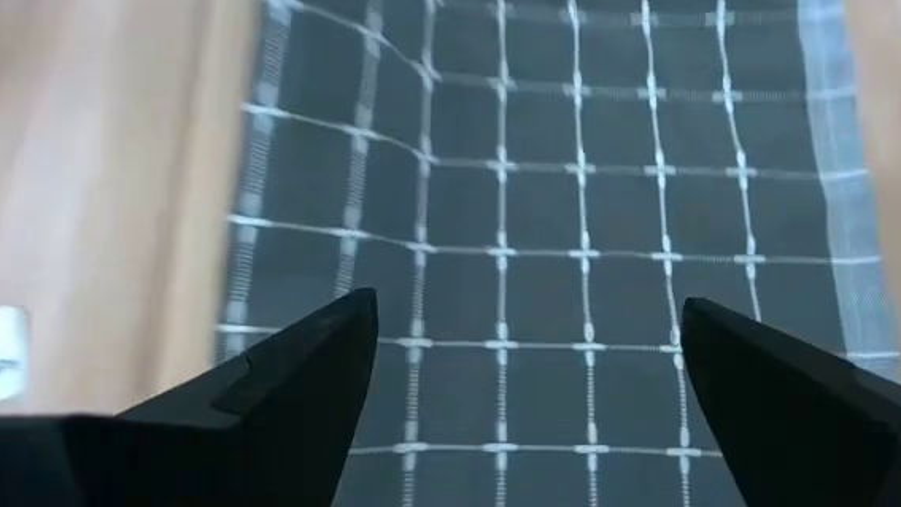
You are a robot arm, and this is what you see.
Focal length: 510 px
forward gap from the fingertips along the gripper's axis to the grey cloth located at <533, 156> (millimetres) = 92
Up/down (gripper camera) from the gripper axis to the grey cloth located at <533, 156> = up
